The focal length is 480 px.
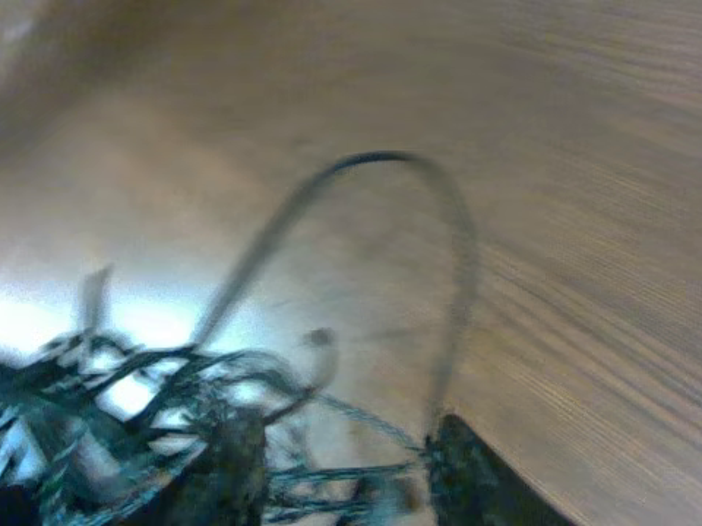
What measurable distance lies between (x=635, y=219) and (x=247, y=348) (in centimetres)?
28.5

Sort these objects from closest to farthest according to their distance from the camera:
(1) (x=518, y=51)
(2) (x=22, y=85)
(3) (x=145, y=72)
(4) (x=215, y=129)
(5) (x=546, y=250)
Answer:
(5) (x=546, y=250) < (1) (x=518, y=51) < (4) (x=215, y=129) < (3) (x=145, y=72) < (2) (x=22, y=85)

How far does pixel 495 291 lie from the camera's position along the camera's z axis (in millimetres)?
299

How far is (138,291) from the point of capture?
45.8 centimetres

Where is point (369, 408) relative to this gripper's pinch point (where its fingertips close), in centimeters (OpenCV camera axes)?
(1.2, 6.4, 22.6)

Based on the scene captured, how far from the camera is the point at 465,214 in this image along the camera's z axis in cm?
32.0

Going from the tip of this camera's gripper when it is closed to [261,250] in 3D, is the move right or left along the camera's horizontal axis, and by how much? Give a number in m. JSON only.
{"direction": "left", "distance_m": 0.075}

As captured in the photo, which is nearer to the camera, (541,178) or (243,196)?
(541,178)

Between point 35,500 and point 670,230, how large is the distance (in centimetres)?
50.7

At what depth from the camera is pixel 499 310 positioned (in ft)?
0.969

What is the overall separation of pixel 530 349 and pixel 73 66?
25.84 inches

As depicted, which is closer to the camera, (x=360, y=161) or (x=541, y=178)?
(x=541, y=178)

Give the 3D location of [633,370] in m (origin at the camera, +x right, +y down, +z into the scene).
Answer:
(0.154, 0.058, 0.255)

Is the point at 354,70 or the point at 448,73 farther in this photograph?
the point at 354,70

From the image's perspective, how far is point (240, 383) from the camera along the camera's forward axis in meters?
0.376

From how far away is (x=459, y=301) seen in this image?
1.011 ft

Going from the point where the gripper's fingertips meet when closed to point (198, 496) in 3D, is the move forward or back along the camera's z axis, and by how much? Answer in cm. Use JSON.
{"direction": "back", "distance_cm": 3.4}

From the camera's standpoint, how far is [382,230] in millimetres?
347

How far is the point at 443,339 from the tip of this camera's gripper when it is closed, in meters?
0.222

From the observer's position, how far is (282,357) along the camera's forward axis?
363 mm

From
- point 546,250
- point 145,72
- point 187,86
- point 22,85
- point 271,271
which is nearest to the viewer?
point 546,250

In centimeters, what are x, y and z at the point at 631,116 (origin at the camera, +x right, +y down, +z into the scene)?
(17.0, -8.9, 28.5)

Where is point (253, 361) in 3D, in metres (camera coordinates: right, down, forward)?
(-0.076, 0.078, 0.375)

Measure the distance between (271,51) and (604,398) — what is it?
0.396m

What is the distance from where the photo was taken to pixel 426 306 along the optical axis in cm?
31.8

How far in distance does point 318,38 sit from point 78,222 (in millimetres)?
337

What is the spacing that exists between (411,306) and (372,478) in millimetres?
116
